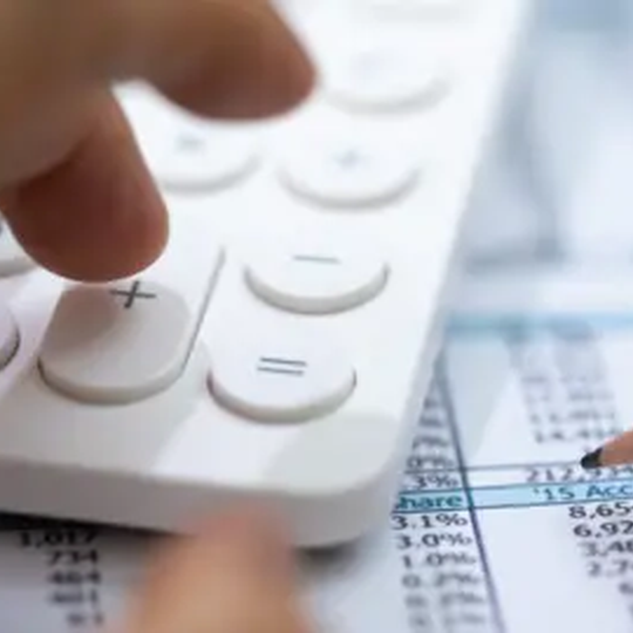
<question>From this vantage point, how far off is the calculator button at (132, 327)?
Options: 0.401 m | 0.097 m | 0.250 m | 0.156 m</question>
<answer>0.250 m</answer>
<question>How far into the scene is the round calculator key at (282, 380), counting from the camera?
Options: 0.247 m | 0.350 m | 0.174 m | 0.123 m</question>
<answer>0.247 m</answer>
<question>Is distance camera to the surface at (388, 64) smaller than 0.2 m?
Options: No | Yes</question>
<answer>No</answer>
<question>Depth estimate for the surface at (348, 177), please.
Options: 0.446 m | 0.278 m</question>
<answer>0.278 m</answer>
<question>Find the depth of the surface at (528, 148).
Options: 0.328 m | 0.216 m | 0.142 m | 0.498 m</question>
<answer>0.328 m</answer>
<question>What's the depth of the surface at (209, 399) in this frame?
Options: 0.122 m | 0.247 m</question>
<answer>0.247 m</answer>
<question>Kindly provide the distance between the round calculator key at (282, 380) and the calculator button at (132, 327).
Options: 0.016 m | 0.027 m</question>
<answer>0.016 m</answer>
